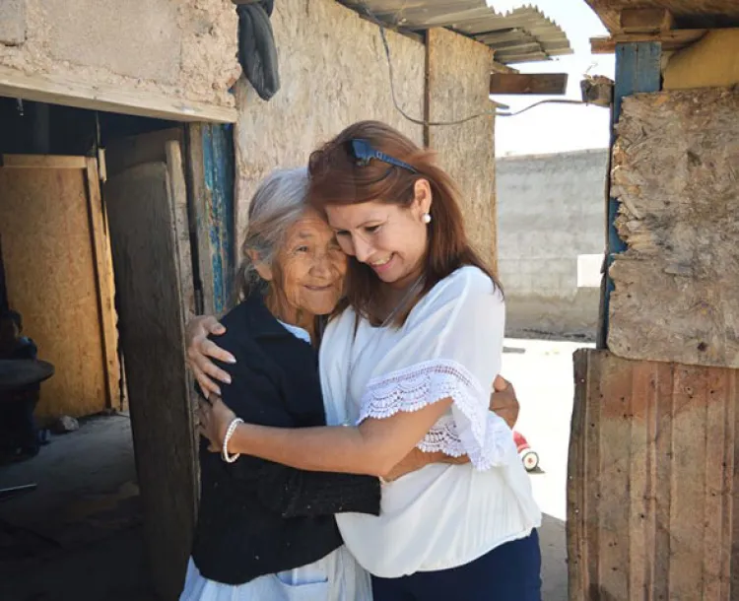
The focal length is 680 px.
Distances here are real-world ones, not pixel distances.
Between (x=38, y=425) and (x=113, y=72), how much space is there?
5.16 m

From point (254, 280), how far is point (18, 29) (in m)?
1.36

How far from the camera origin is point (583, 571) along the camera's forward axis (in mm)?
2627

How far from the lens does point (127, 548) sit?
13.9 ft

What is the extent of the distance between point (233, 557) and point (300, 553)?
6.0 inches

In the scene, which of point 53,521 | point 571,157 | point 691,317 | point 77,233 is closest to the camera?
point 691,317

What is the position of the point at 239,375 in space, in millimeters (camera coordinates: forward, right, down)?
(1491, -284, 165)

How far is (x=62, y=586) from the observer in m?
3.81

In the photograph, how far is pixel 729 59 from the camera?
2.29m

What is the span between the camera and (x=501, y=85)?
5746 millimetres

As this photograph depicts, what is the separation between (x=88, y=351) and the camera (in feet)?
23.5

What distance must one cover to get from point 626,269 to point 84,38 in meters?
2.16

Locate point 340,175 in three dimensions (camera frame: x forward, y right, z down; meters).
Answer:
(1.51, -0.06, -0.28)

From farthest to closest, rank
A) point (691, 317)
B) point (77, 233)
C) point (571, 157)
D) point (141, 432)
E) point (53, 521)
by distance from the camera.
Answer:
1. point (571, 157)
2. point (77, 233)
3. point (53, 521)
4. point (141, 432)
5. point (691, 317)

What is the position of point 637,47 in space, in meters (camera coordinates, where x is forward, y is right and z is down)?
(2.38, 0.94, -0.89)

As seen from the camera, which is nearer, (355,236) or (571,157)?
(355,236)

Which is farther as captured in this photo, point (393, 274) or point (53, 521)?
point (53, 521)

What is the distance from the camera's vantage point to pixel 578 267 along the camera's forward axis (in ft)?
39.9

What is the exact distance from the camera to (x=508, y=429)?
1.66 m

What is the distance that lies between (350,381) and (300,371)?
118mm

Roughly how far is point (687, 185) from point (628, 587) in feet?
4.91

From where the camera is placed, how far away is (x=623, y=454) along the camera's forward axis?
251cm

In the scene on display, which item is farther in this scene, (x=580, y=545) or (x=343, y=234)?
(x=580, y=545)
